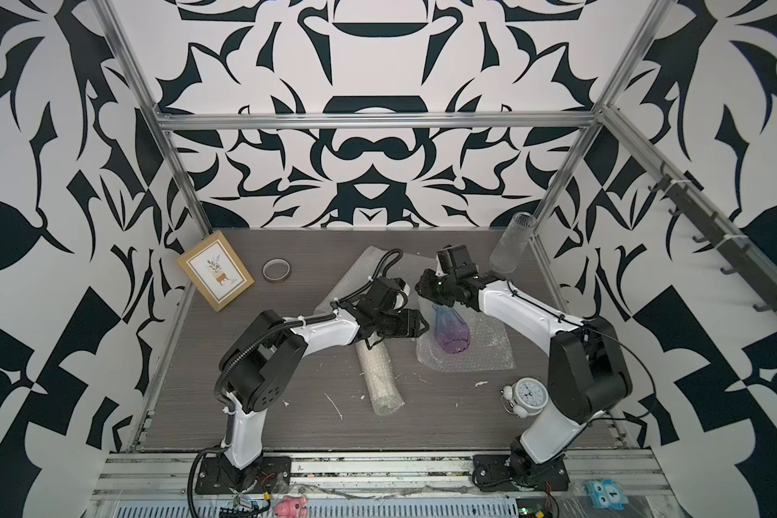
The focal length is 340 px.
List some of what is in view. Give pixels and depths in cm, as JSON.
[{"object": "clear glass vase", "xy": [506, 253], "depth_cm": 109.0}, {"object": "white alarm clock", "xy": [528, 396], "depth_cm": 82.6}]
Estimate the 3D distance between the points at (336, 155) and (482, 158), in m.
0.447
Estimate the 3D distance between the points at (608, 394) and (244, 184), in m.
1.057
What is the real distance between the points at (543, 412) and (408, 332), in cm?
30.4
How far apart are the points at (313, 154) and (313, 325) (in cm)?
64.4
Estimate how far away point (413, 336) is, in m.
0.809
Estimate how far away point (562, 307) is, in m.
1.088
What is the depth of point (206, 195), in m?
1.148
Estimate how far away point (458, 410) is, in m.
0.845
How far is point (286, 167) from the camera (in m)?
1.078
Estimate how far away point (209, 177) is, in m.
1.094
